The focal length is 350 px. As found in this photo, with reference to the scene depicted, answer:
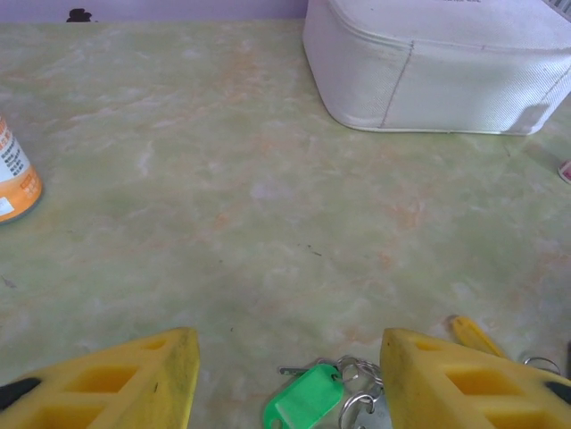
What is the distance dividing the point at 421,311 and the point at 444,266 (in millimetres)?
44

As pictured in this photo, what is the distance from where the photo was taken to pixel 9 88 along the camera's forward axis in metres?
0.319

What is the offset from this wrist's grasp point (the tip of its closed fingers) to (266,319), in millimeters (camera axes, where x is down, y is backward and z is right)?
(34, -119, -13)

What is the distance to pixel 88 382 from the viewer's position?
70 mm

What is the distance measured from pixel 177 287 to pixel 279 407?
93 millimetres

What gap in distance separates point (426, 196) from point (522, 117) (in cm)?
15.5

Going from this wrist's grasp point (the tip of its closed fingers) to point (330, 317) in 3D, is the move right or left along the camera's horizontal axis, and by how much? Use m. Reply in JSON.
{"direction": "right", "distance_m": 0.027}

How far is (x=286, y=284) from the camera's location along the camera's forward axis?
0.755ft

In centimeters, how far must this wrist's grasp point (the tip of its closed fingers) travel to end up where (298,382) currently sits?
11.3

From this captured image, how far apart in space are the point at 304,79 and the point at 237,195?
18.8 cm

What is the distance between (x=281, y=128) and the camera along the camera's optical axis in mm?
332

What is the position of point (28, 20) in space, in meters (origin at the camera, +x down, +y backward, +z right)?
(-0.232, -0.417, -0.308)

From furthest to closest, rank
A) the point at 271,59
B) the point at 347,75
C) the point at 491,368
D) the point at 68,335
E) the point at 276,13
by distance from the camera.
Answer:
the point at 276,13 → the point at 271,59 → the point at 347,75 → the point at 68,335 → the point at 491,368

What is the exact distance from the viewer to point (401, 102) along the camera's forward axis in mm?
319

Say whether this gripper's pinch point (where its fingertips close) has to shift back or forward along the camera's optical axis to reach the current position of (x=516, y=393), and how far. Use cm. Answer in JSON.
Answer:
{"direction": "back", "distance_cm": 3.4}

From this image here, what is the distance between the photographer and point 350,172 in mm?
305

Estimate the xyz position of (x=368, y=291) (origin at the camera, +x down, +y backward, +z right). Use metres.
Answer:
(0.052, -0.234, 0.056)

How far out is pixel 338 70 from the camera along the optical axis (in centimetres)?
32.2

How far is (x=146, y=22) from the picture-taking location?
43.1 centimetres

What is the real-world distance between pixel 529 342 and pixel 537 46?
0.251m

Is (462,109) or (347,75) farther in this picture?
(462,109)

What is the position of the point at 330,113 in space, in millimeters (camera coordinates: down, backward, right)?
(-101, -351, 45)

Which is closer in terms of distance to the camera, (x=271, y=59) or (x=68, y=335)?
(x=68, y=335)

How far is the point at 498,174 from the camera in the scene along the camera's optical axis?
0.329m

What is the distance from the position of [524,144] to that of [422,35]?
0.176 meters

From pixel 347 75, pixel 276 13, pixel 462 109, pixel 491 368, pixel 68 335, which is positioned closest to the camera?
pixel 491 368

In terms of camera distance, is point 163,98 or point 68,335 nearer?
point 68,335
